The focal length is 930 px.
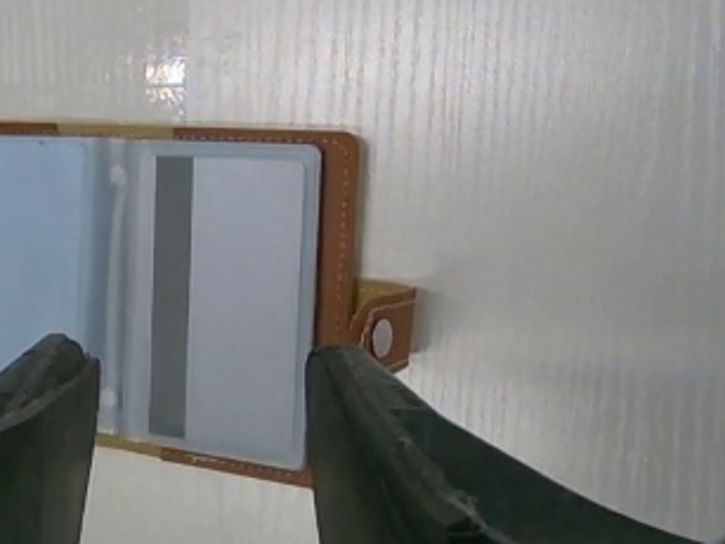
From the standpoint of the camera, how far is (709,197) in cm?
24.8

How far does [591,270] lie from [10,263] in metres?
0.181

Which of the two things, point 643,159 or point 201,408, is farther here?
point 201,408

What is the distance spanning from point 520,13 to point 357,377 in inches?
6.42

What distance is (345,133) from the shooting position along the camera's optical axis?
26.6cm

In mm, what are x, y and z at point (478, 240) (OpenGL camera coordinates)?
(31, 9, -263)

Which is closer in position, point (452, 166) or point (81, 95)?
point (452, 166)

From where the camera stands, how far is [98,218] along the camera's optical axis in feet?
0.941

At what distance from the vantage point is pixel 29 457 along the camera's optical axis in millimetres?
96

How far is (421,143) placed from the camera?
264mm

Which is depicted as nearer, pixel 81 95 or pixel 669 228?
pixel 669 228

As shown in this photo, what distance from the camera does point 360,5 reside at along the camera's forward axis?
0.871 ft

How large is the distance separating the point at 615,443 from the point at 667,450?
0.012 m

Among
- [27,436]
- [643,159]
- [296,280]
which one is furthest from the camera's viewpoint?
[296,280]

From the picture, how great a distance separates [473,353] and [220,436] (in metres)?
0.080

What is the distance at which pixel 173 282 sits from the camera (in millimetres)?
281

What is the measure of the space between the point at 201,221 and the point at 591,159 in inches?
4.38

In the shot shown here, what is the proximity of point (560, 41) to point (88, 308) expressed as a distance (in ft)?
0.528

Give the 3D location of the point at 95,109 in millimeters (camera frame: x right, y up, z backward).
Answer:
(-86, 52, -289)

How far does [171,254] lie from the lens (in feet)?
0.921

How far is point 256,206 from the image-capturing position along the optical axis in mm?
273

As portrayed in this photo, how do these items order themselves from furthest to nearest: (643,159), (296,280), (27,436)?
(296,280), (643,159), (27,436)

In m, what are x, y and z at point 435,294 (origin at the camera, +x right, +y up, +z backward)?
(0.020, -0.006, -0.267)
